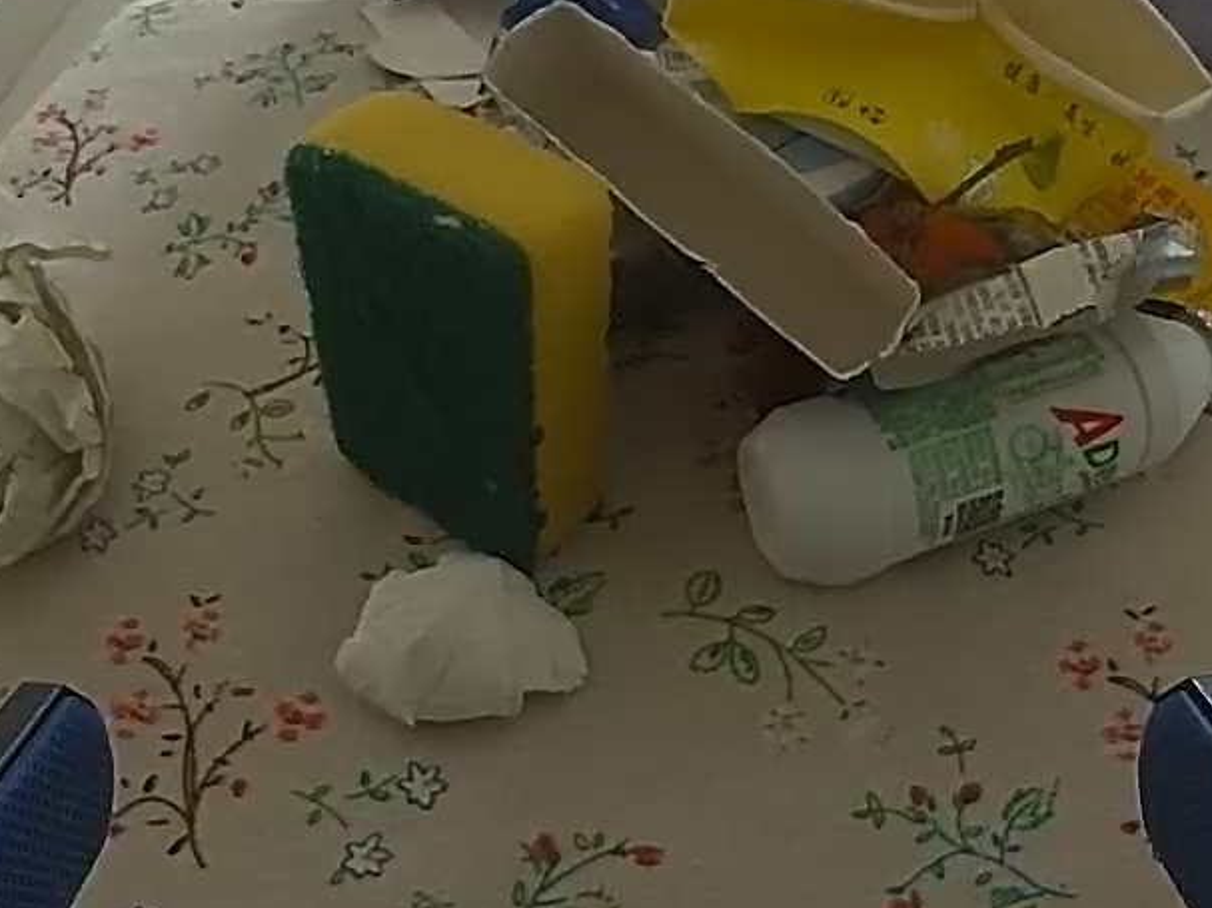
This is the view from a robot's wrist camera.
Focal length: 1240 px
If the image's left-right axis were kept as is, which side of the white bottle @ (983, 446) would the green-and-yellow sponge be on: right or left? left
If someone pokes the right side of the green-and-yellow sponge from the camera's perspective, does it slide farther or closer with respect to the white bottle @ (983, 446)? farther
